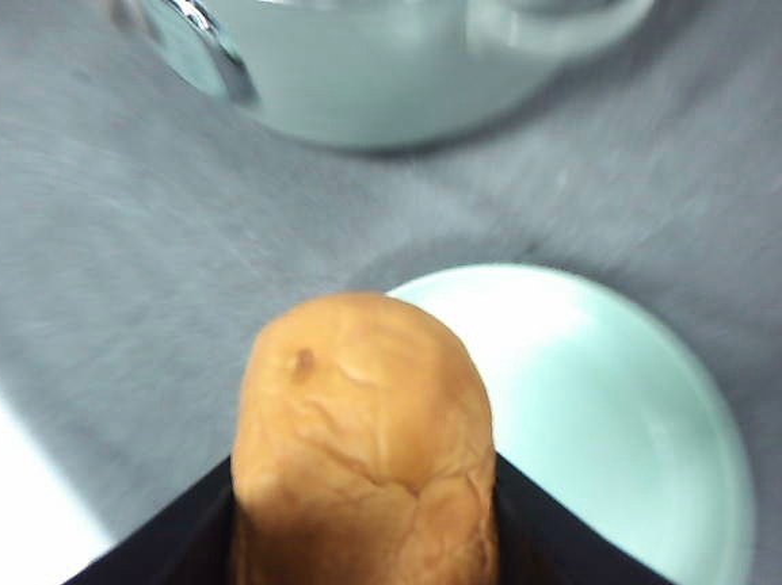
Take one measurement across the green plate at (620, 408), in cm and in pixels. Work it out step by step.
True span ≈ 18.6 cm
Edge pixels: (436, 272), (754, 527)
Span in pixels = √((754 - 436)² + (527 - 272)²) = 408 px
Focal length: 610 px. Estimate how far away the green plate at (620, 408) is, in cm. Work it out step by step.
Depth = focal length × true span / span in pixels = 610 × 18.6 / 408 = 27.8 cm
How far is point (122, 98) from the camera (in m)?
0.35
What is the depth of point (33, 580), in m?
0.31
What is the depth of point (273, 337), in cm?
11.2
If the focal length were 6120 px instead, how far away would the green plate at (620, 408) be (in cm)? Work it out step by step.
Depth = focal length × true span / span in pixels = 6120 × 18.6 / 408 = 279.0 cm
